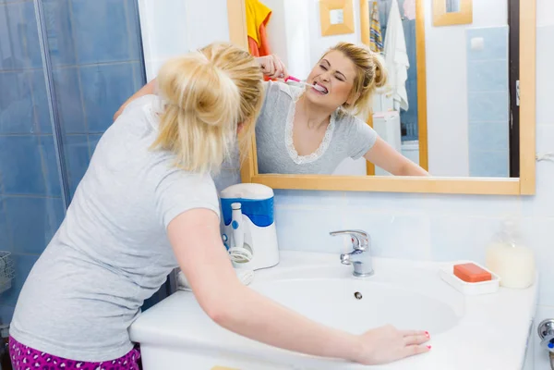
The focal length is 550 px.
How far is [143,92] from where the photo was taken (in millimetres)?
1245

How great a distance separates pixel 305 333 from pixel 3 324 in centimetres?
85

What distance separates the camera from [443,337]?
0.91m

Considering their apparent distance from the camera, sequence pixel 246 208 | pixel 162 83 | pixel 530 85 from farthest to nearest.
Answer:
pixel 246 208
pixel 530 85
pixel 162 83

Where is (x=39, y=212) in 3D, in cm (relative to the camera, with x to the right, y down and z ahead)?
(-60, 7, 137)

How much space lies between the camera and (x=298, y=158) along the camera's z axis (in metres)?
1.34

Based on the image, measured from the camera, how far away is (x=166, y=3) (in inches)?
54.3

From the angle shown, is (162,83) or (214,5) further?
(214,5)

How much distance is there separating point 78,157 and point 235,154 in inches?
15.7

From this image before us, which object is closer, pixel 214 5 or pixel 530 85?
pixel 530 85

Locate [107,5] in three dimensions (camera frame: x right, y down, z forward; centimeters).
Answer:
(-42, -45, 136)

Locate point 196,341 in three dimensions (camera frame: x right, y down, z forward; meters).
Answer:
(-0.15, 0.28, 0.99)

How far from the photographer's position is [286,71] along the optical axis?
129 cm

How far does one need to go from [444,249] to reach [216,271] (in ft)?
2.06

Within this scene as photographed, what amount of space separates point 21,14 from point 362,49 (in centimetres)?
78

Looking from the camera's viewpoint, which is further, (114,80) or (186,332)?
(114,80)

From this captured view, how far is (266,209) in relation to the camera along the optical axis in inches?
51.0

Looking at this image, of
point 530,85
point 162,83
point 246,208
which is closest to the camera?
point 162,83

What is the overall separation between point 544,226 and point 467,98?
31 cm

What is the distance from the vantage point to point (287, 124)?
133cm

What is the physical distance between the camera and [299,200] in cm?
136

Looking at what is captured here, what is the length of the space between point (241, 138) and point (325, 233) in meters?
0.32

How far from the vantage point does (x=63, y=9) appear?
1.32 m
